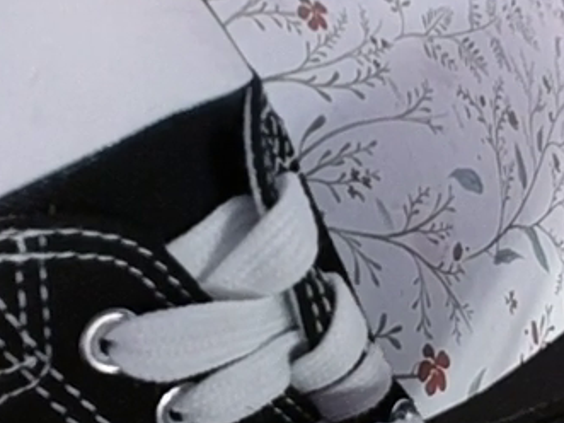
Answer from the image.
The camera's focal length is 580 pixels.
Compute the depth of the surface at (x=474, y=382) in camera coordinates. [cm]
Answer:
About 19.6 centimetres.
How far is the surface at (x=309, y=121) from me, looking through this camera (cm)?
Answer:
About 16.8 centimetres.
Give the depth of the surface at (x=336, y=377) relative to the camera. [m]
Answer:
About 0.092 metres.
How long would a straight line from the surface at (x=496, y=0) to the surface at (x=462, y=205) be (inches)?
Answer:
About 6.3 inches.
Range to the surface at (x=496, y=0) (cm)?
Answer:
About 30.8 centimetres.
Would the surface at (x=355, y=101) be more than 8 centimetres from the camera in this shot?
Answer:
Yes.
